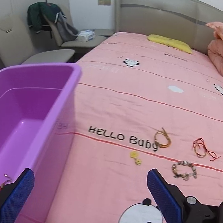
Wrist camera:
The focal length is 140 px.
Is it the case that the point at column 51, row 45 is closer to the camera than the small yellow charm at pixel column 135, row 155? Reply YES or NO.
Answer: NO.
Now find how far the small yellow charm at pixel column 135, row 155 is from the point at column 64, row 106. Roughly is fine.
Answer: Approx. 228 mm.
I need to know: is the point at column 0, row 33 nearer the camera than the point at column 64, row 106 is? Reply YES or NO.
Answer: NO.
